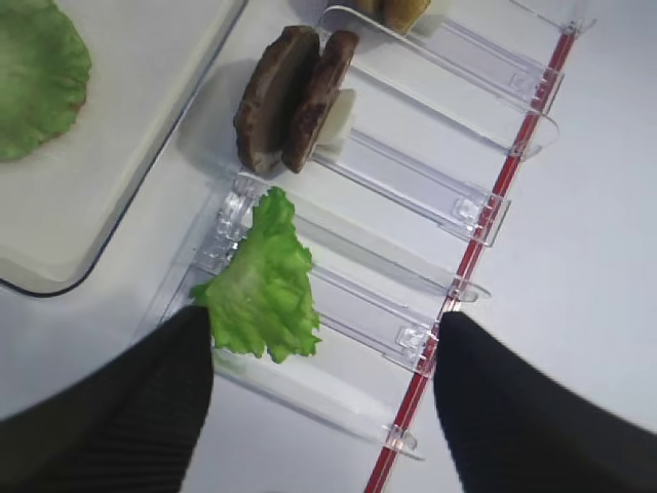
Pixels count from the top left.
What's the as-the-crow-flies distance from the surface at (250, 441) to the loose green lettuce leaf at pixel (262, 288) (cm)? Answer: The 3D distance between the surface at (250, 441) and the loose green lettuce leaf at pixel (262, 288) comes to 12.2 cm.
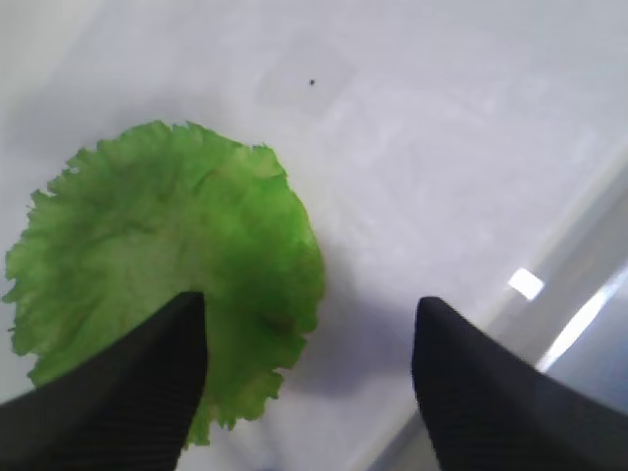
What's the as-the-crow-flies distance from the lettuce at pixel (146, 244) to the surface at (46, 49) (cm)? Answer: The 3D distance between the lettuce at pixel (146, 244) and the surface at (46, 49) comes to 10.6 cm.
